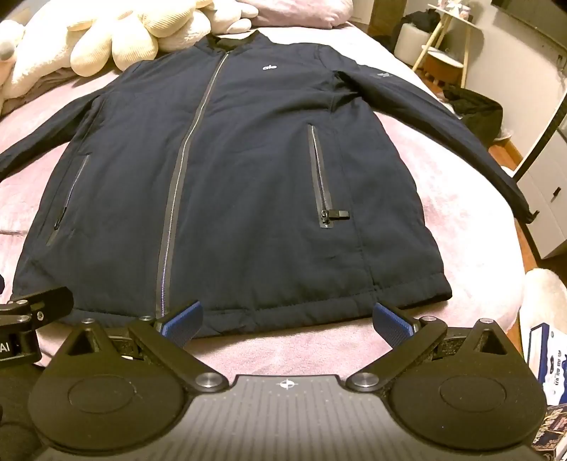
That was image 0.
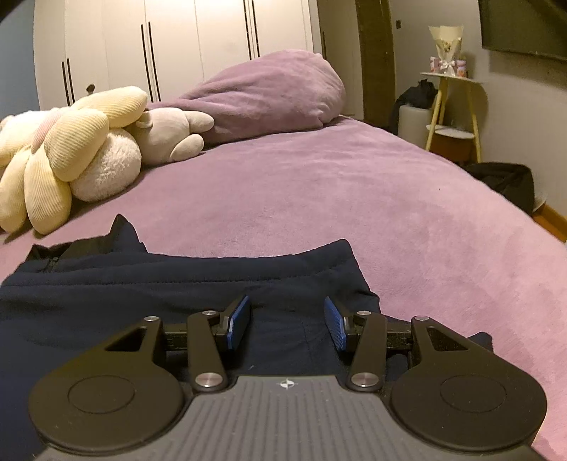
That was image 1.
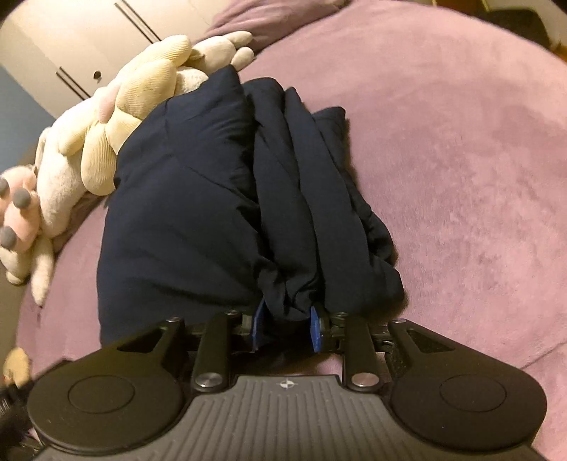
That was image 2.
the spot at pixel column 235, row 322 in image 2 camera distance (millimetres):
97
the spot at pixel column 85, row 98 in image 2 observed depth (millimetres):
1585
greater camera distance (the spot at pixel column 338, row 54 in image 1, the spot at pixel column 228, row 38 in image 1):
spot at pixel column 338, row 54 in image 1
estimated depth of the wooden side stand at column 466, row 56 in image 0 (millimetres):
1297
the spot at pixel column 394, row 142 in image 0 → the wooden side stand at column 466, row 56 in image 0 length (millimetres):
1971
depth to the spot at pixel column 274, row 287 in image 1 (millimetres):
137
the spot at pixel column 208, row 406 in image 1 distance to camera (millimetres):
47
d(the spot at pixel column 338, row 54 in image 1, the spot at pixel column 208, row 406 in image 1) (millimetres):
3829
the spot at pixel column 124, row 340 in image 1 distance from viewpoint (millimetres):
72
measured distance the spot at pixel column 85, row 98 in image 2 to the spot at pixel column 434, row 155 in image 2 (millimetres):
2659
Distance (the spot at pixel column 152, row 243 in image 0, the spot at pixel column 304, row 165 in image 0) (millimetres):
196
